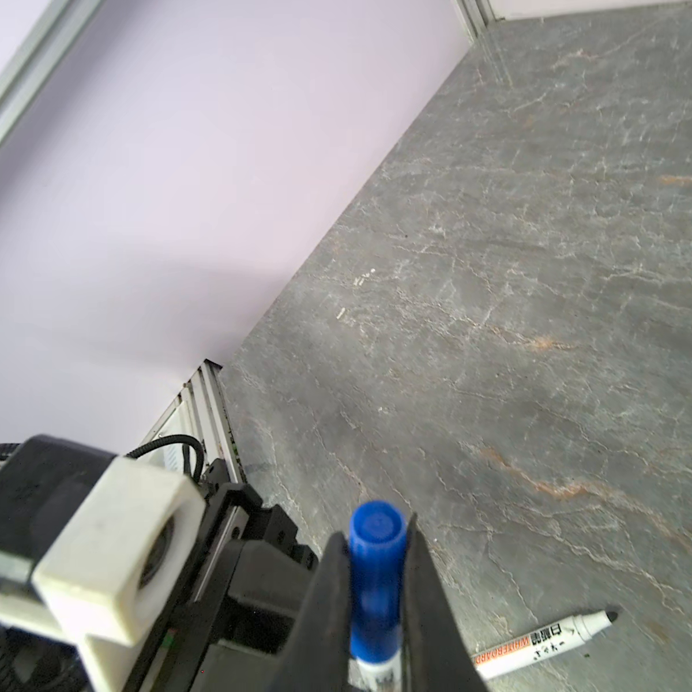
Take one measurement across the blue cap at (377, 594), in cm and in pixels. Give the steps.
Real span ≈ 3.7 cm
Edge pixels: (377, 500), (377, 662)
Span in the image = 662 - 500 = 162 px
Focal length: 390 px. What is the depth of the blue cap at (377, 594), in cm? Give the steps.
Distance from the camera = focal length × real span / span in the image = 390 × 3.7 / 162 = 8.9 cm
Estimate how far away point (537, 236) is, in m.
0.387
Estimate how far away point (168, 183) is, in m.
0.552
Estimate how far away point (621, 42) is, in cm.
43.0
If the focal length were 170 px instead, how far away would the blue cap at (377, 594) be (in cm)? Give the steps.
Distance from the camera = focal length × real span / span in the image = 170 × 3.7 / 162 = 3.9 cm
